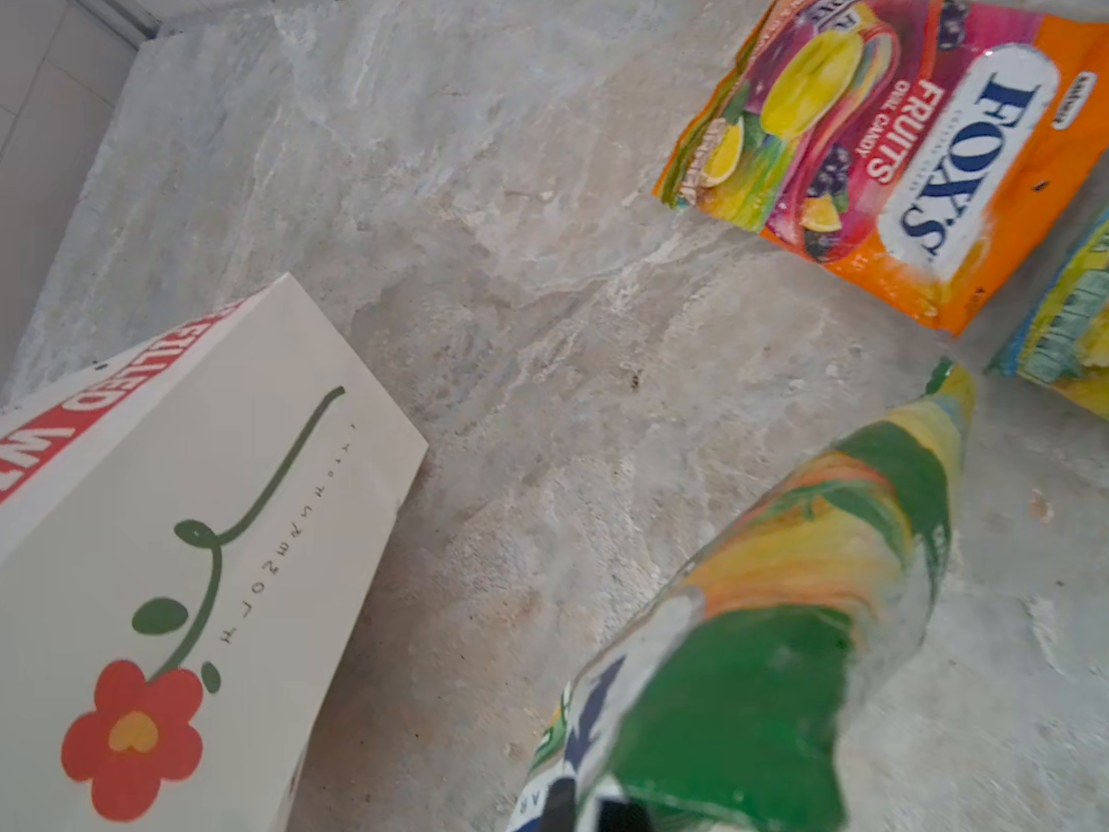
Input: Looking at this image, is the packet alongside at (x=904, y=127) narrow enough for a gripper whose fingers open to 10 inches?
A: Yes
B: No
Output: A
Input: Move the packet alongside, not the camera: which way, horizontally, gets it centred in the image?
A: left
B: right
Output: A
